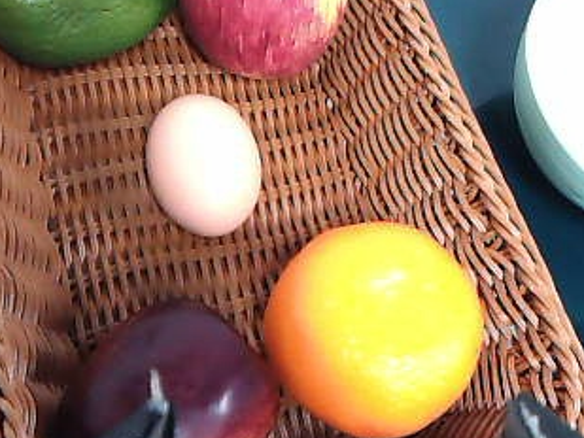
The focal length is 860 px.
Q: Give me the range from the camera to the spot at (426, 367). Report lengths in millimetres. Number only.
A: 280
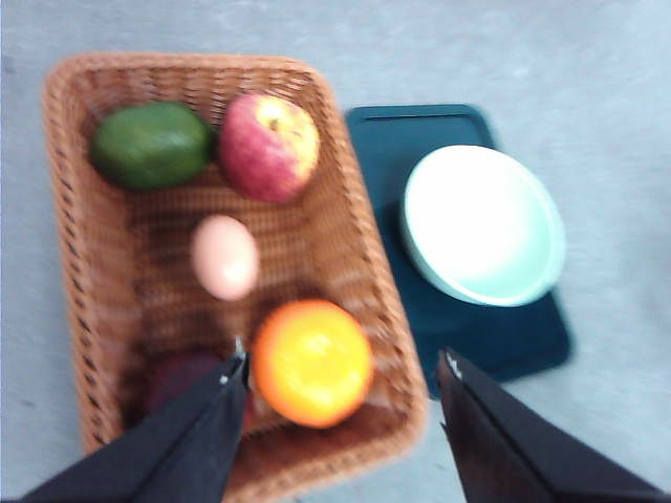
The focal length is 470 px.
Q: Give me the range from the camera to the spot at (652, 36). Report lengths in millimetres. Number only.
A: 671
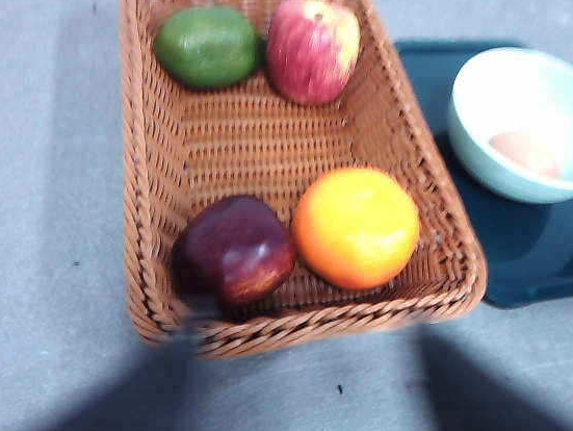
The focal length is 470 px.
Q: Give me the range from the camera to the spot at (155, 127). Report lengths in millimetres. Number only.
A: 311
